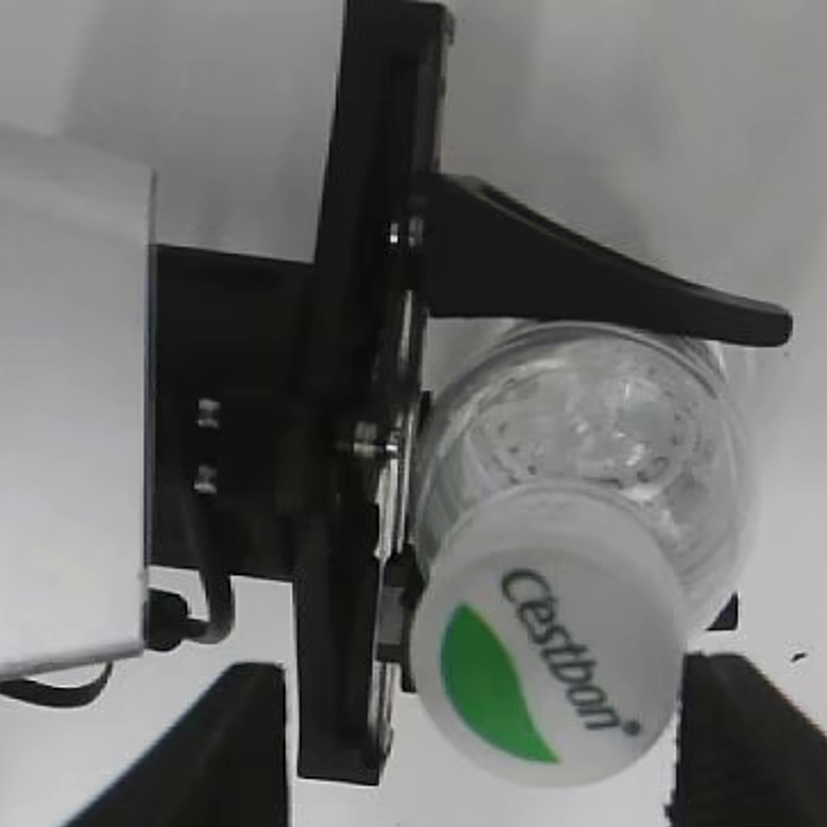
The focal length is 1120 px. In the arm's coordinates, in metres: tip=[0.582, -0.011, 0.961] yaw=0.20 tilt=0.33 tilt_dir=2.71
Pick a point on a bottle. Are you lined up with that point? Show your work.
Bottle: at (569, 538)
Spot straight below the gripper: (496, 723)
Error right in the image ≈ 0.007 m
Error up in the image ≈ 0.021 m
Image right, in the arm's axes = (cos(yaw), sin(yaw)) = (cos(0.20), sin(0.20)) = (0.980, 0.199)
Image up, in the arm's axes = (-sin(yaw), cos(yaw)) = (-0.199, 0.980)
Move = error right × image right + error up × image up = 0.007 × (0.980, 0.199) + 0.021 × (-0.199, 0.980) = (0.003, 0.022) m
Goal = tip + move = (0.582, -0.011) + (0.003, 0.022) = (0.585, 0.011) m
Length of the move = √(0.003² + 0.022²) = 0.022 m
Lined up (within 0.02 m)? 0.022 ≥ 0.02, so no
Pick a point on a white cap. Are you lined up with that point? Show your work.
White cap: at (549, 617)
Spot straight below the gripper: (496, 723)
Error right in the image ≈ 0.007 m
Error up in the image ≈ 0.013 m
Image right, in the arm's axes = (cos(yaw), sin(yaw)) = (cos(0.20), sin(0.20)) = (0.980, 0.199)
Image up, in the arm's axes = (-sin(yaw), cos(yaw)) = (-0.199, 0.980)
Move = error right × image right + error up × image up = 0.007 × (0.980, 0.199) + 0.013 × (-0.199, 0.980) = (0.004, 0.014) m
Goal = tip + move = (0.582, -0.011) + (0.004, 0.014) = (0.586, 0.003) m
Length of the move = √(0.004² + 0.014²) = 0.015 m
Lined up (within 0.02 m)? 0.015 < 0.02, so yes
